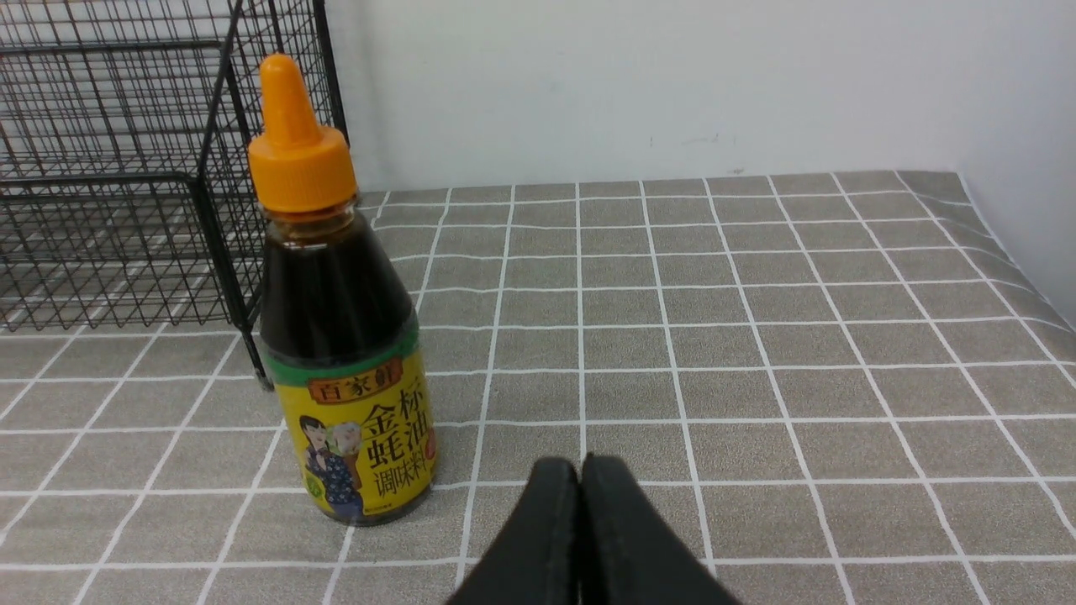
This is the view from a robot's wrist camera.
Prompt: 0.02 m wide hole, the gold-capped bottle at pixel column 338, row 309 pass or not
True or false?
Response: false

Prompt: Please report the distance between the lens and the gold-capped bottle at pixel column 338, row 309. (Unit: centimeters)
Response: I'd say 26.5 cm.

